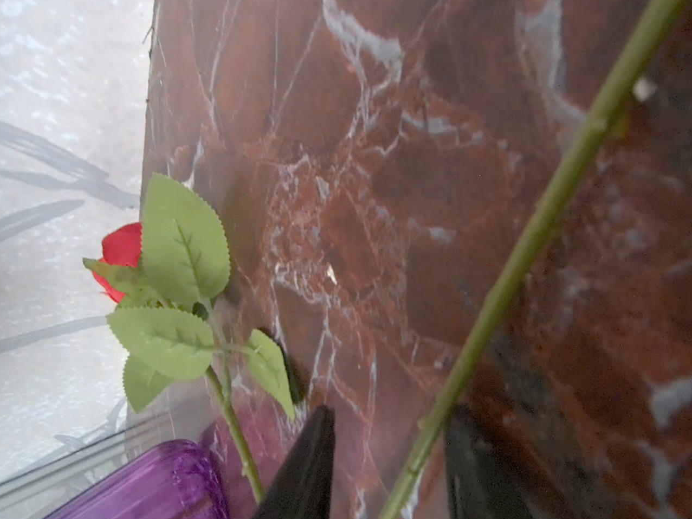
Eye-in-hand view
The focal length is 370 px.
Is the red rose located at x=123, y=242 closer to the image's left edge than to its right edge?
yes
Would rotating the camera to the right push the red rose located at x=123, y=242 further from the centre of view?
yes
